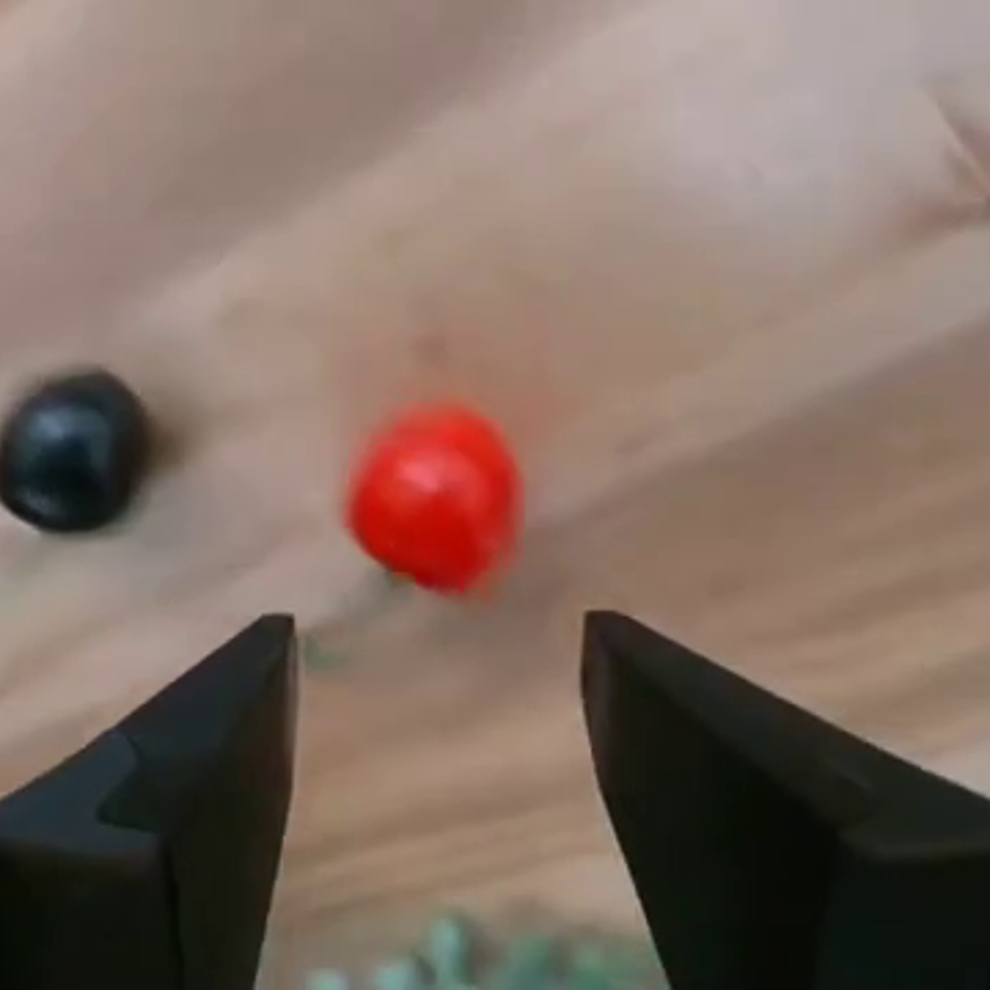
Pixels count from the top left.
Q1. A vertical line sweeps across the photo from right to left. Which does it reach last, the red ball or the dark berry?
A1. the dark berry

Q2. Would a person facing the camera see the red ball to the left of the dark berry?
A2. yes

